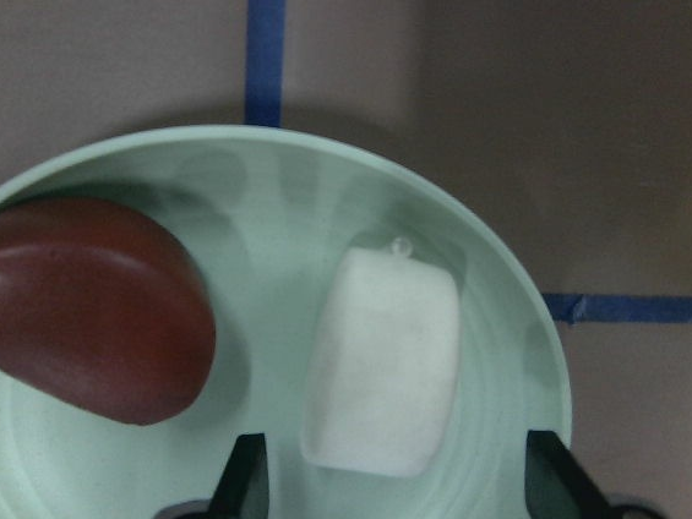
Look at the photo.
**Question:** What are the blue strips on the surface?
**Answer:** Strips of tape

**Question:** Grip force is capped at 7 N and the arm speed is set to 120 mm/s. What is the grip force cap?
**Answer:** 7 N

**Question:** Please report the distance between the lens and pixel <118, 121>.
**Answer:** It's 15.7 centimetres away.

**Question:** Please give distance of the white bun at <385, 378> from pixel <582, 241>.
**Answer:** Roughly 8.2 centimetres.

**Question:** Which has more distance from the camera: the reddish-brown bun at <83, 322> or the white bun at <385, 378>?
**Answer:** The white bun, it's more distant.

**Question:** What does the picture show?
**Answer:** A smooth reddish-brown object and a white block-like object sit in a pale green round dish, with dark gripper fingers at the bottom edge.

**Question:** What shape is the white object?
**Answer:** It is roughly rectangular with rounded corners.

